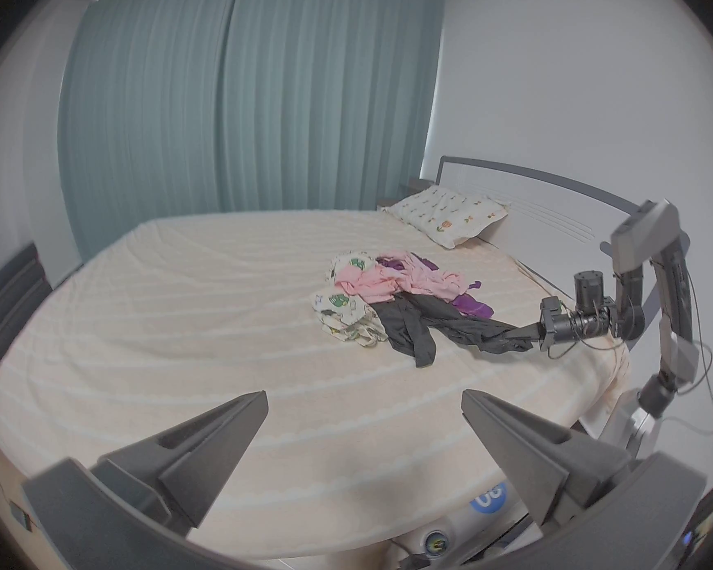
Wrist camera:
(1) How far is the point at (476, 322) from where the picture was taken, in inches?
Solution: about 15.9 in
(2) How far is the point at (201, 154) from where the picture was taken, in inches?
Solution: about 46.2 in
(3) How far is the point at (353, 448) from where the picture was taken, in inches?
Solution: about 9.5 in
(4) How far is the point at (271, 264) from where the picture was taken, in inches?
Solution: about 25.4 in
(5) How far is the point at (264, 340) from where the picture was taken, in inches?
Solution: about 15.3 in
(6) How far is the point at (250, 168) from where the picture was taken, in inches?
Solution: about 52.8 in
